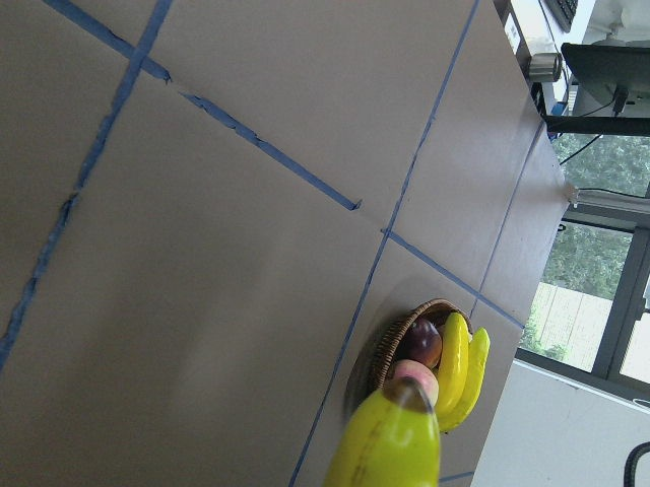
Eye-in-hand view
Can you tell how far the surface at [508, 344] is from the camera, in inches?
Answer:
46.7
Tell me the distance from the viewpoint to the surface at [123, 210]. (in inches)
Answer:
14.1
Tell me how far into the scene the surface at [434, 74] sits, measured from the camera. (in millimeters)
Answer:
646
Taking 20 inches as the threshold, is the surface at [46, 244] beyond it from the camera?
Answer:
no
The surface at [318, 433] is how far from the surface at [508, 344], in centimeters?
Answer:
73.1
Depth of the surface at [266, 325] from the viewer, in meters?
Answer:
0.505
